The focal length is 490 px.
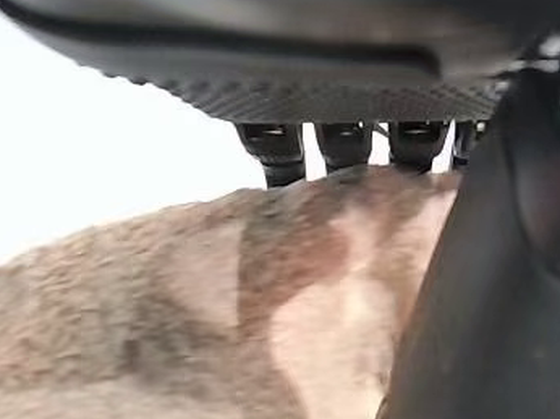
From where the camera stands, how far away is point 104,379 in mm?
126

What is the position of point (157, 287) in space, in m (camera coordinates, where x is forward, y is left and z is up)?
(0.133, 0.031, -0.020)

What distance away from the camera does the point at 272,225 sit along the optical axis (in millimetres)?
130

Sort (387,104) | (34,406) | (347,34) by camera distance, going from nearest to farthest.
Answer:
1. (347,34)
2. (387,104)
3. (34,406)

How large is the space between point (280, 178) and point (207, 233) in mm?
30

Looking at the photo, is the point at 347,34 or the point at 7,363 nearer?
the point at 347,34

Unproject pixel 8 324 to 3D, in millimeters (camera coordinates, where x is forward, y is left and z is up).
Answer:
(129, 64, -28)

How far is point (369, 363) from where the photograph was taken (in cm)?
12.2

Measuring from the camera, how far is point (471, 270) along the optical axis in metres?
0.06

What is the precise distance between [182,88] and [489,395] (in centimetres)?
6.2

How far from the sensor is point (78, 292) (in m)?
0.13

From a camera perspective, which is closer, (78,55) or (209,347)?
(78,55)

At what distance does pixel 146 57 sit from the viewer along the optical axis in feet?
0.22

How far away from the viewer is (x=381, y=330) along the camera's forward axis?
0.405ft

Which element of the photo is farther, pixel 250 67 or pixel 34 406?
pixel 34 406

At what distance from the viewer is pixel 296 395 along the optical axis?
0.401 feet

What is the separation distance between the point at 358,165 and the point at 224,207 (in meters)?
0.04

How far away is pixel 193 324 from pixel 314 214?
42mm

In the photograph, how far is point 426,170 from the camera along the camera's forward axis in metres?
0.13

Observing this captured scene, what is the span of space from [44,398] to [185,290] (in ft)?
0.13

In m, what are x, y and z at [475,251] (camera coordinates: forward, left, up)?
(0.058, -0.024, -0.005)

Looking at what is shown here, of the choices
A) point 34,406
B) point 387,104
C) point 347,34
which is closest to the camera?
point 347,34
